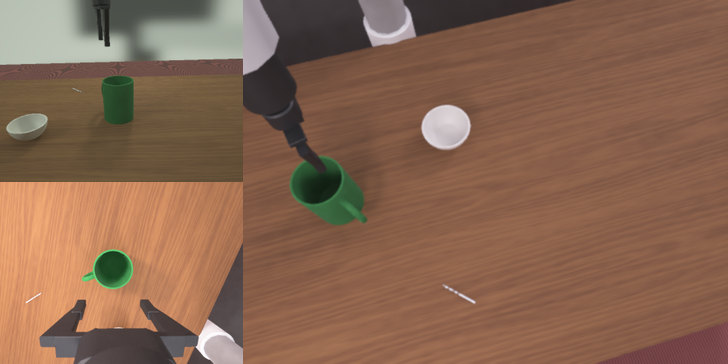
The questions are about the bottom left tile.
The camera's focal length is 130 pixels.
(1) Is the gripper more to the left than the drill bit is?
Solution: No.
(2) Approach-axis distance from fingertips to the mug, please. Use a full sentence.
Solution: The approach-axis offset between the TCP and the mug is 0.185 m.
(3) 0.09 m forward along the gripper axis — would that still leave it short of the drill bit?
Solution: Yes.
